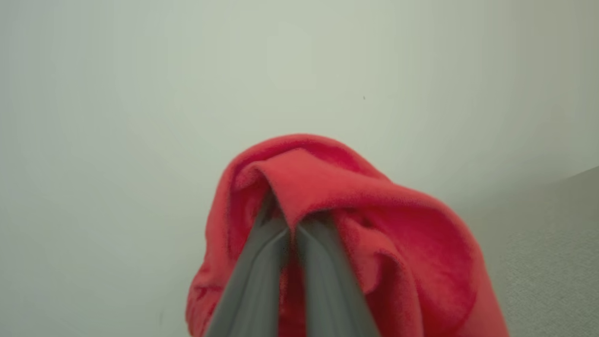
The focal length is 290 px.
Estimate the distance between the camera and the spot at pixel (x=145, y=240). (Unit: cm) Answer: 63.6 centimetres
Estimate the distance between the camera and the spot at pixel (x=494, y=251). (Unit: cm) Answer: 43.6 centimetres
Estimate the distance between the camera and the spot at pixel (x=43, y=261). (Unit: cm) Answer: 58.1 centimetres
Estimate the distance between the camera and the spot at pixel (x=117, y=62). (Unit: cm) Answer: 56.5 centimetres
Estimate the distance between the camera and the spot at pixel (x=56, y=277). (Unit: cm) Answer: 59.3 centimetres
